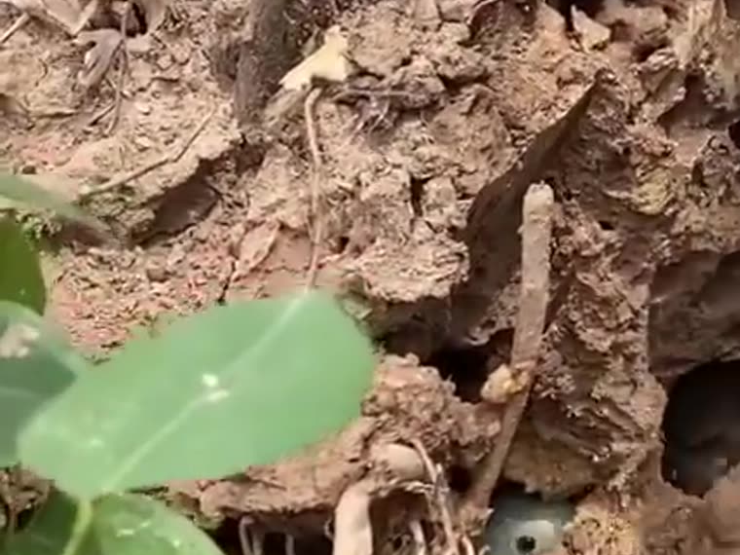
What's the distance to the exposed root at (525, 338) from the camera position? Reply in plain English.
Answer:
The exposed root at (525, 338) sits about 0.847 metres away.
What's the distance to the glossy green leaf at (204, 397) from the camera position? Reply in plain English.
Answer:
The glossy green leaf at (204, 397) sits about 0.667 metres away.
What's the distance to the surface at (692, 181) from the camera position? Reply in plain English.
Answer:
The surface at (692, 181) sits about 0.950 metres away.
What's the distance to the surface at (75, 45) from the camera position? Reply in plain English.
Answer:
The surface at (75, 45) sits about 0.888 metres away.
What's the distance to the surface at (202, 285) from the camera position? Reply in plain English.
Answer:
The surface at (202, 285) sits about 0.834 metres away.
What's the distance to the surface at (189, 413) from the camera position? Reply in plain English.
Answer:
The surface at (189, 413) sits about 0.665 metres away.
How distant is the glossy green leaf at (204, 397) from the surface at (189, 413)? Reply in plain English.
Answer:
roughly 0.006 metres
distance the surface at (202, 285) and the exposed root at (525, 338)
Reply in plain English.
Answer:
Approximately 0.110 metres.
